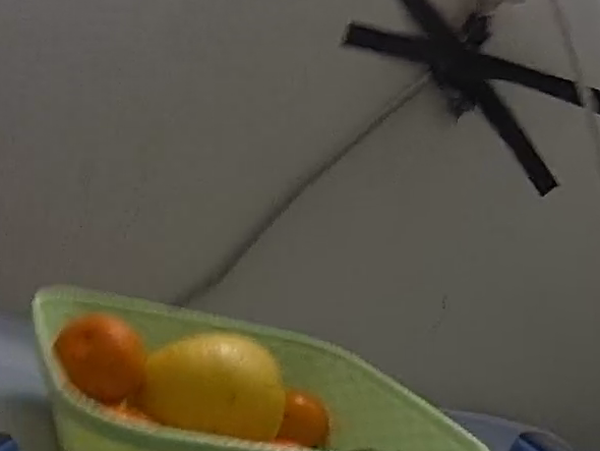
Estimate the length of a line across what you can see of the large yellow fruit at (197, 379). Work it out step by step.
Physical size ≈ 5.6 cm
Opposite edges: (145, 371), (285, 394)
Size in the image = sqrt((285 - 145)^2 + (394 - 371)^2) = 142 px
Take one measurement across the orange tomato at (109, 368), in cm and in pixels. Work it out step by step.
Physical size ≈ 3.5 cm
Opposite edges: (82, 316), (125, 398)
Size in the image = sqrt((125 - 82)^2 + (398 - 316)^2) = 93 px
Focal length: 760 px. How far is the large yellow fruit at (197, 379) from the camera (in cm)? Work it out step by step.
Depth = focal length * physical size / size in the image = 760 * 5.6 / 142 = 30.0 cm
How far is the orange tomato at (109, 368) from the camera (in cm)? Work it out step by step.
Depth = focal length * physical size / size in the image = 760 * 3.5 / 93 = 28.6 cm
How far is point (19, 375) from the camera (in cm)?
38.0
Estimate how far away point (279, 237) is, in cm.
53.1
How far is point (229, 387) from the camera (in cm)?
28.4
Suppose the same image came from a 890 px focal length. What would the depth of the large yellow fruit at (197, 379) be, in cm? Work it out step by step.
Depth = focal length * physical size / size in the image = 890 * 5.6 / 142 = 35.1 cm
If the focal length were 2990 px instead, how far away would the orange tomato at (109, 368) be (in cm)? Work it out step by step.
Depth = focal length * physical size / size in the image = 2990 * 3.5 / 93 = 112.5 cm
